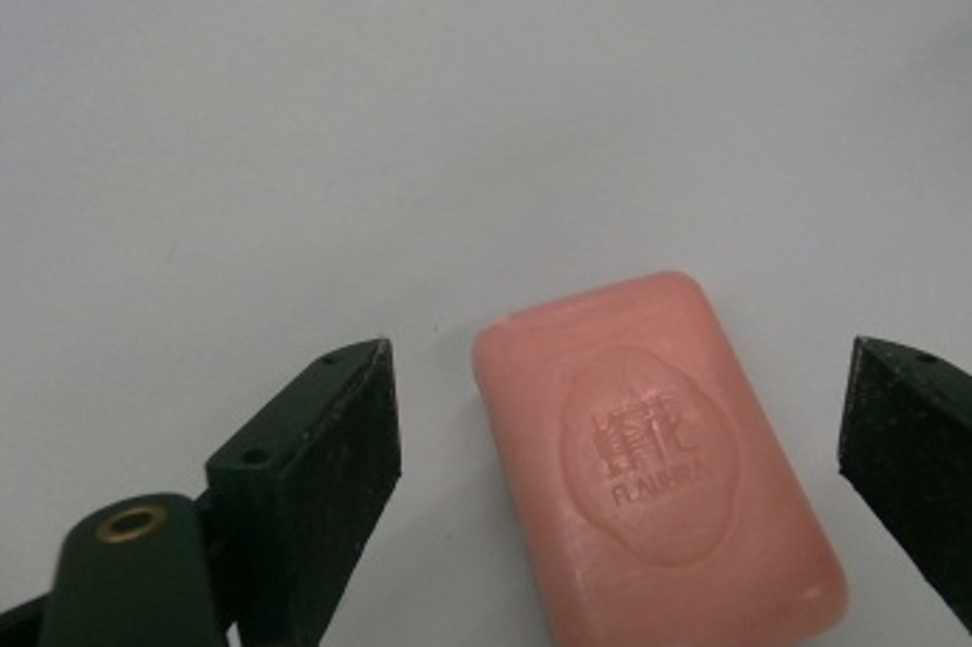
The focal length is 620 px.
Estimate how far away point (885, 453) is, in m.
0.087
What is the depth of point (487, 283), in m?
0.165
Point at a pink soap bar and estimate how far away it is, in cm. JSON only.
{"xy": [688, 572], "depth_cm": 10.7}
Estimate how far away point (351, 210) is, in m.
0.177
